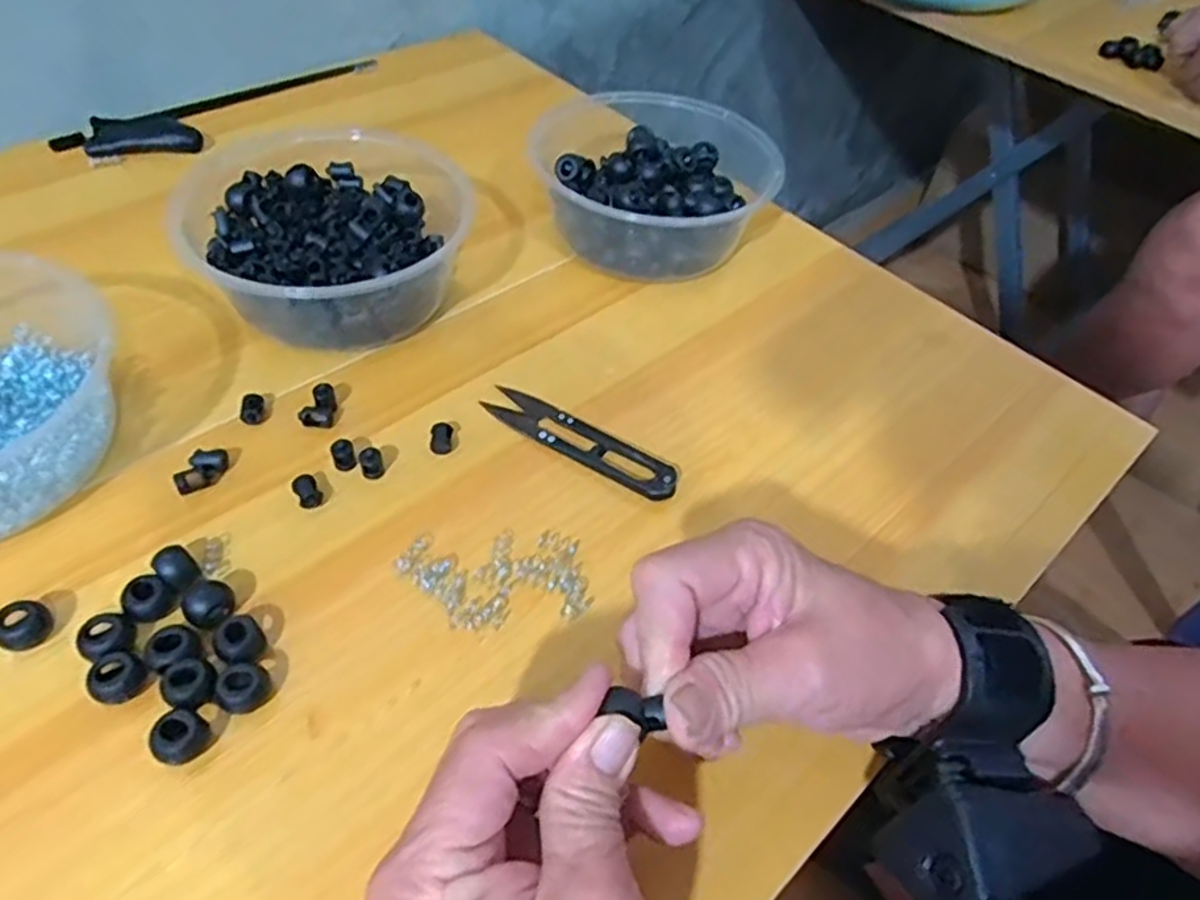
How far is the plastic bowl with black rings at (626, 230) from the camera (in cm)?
45.3
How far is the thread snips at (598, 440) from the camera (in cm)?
35.5
